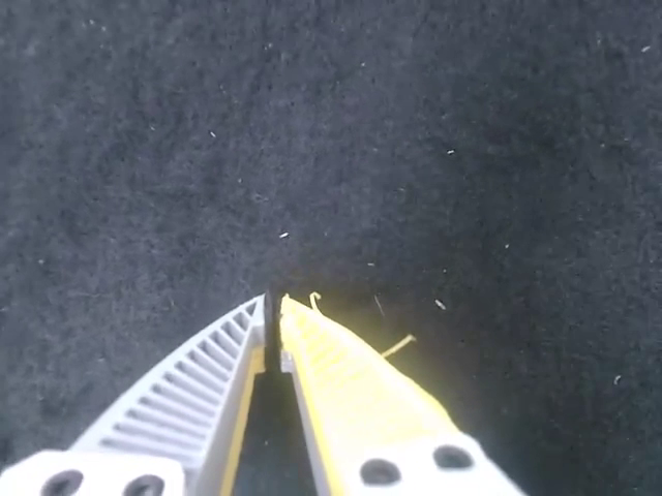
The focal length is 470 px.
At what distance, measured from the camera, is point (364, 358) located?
0.101m

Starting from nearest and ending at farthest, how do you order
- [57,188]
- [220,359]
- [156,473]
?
[156,473] < [220,359] < [57,188]

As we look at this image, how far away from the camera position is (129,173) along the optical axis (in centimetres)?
13.1

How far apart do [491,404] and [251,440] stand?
6.8 centimetres

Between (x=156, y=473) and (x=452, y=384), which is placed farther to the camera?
(x=452, y=384)

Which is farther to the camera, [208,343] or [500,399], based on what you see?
[500,399]

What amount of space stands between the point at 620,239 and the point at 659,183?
21 mm

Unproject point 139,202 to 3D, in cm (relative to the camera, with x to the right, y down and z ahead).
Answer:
(-5.0, -1.1, 13.1)

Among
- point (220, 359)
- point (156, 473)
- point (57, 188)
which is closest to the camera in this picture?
point (156, 473)

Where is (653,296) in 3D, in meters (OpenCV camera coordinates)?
(0.098, 0.016, 0.138)

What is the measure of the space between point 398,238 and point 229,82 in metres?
0.066

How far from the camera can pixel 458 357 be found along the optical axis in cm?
13.4

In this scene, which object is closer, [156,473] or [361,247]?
[156,473]

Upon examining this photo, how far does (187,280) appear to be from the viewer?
0.131 m

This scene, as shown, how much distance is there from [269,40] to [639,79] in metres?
0.111

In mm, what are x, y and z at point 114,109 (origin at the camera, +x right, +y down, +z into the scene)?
(-57, -37, 131)

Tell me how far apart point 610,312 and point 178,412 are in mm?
121

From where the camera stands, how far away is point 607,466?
13.5 cm

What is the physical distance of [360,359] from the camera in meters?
0.101

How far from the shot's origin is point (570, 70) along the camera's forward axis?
0.459 feet

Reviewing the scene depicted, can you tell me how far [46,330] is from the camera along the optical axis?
0.128m

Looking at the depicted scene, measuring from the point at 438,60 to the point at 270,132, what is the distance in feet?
0.175

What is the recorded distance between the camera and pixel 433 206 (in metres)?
0.136
